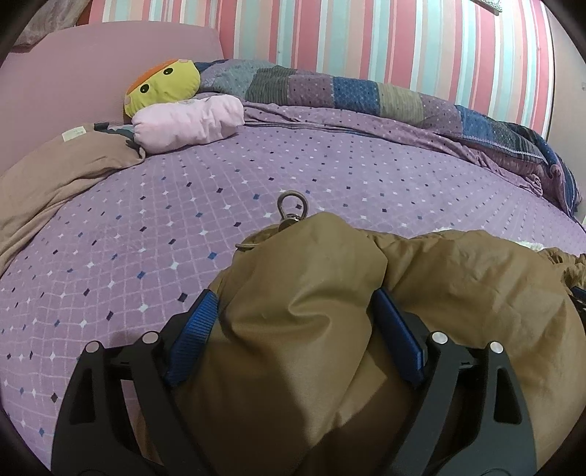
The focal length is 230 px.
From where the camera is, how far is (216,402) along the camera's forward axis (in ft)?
0.213

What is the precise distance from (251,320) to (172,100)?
808mm

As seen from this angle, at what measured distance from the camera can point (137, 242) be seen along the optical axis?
18.6 centimetres

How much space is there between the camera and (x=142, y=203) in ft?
0.794

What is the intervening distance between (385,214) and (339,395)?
0.746ft

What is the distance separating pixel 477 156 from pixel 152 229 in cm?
94.3

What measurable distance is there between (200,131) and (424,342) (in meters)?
0.546

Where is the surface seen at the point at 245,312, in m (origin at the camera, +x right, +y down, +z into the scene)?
(-0.019, 0.031, 0.085)

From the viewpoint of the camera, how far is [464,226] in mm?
247

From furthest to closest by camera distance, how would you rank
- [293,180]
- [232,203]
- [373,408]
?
1. [293,180]
2. [232,203]
3. [373,408]

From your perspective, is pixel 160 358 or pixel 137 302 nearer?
pixel 160 358

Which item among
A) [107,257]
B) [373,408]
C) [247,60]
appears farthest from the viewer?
[247,60]

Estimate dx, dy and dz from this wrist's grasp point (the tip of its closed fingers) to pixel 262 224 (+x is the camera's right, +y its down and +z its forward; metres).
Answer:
(-0.029, -0.044, 0.090)

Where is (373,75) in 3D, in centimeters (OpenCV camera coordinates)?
(43.2, -85.2, 94.5)

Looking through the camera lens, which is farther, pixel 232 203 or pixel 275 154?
pixel 275 154

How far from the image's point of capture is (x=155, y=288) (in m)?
0.147

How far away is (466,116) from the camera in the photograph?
558mm

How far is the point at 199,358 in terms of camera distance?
0.263ft

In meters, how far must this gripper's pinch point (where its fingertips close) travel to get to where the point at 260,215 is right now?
0.119

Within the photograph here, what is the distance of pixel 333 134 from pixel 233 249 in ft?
1.648

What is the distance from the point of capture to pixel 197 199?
9.89 inches

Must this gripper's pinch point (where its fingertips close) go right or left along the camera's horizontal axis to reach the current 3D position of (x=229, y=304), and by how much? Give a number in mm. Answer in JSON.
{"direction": "left", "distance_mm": 28}

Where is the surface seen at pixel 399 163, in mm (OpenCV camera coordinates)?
(230, -153, 438)

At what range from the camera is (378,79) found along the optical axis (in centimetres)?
95.1

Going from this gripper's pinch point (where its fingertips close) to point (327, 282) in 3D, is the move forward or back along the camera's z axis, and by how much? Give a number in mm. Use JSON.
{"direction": "back", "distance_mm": 40}

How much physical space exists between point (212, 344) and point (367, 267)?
80 millimetres
